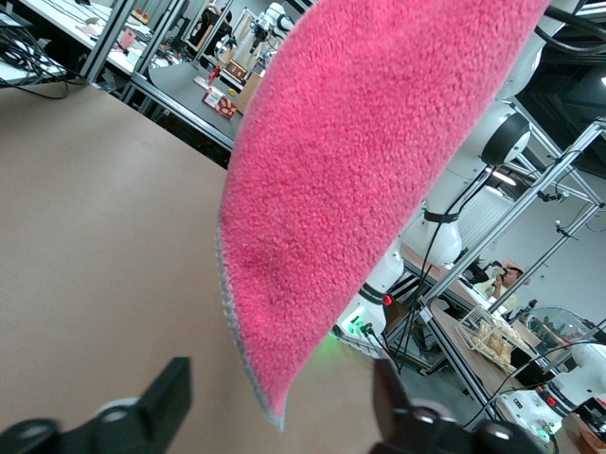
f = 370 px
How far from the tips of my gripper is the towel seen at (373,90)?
12.7 cm.
